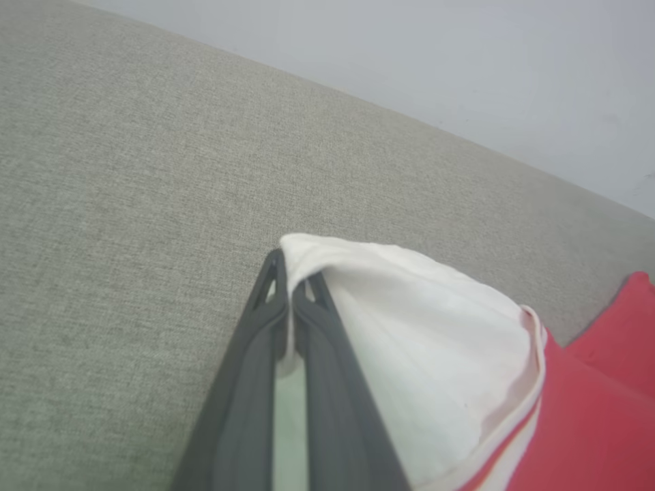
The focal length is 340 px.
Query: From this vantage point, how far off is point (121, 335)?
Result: Approx. 0.133 m
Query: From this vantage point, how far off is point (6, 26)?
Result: Approx. 0.227 m
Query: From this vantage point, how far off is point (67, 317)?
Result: Approx. 0.128 m
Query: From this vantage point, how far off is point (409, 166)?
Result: Approx. 0.301 m
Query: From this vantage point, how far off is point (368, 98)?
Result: Approx. 0.535 m
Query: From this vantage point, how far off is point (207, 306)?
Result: Approx. 0.154 m
